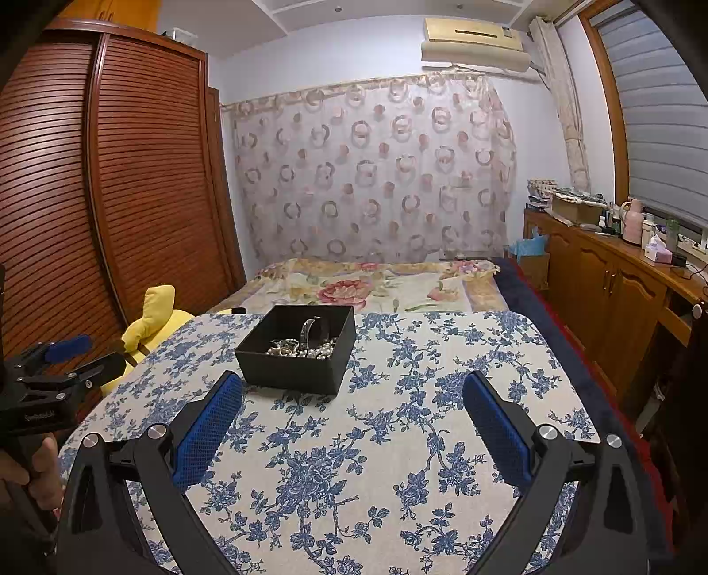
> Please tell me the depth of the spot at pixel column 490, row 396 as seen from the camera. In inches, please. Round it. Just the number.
3
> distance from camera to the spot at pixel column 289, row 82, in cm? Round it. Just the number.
171
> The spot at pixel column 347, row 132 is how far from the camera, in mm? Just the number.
1851
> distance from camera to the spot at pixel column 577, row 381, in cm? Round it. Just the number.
54
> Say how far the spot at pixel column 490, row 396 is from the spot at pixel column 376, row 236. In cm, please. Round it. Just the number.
217
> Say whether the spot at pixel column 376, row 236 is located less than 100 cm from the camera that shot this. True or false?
false
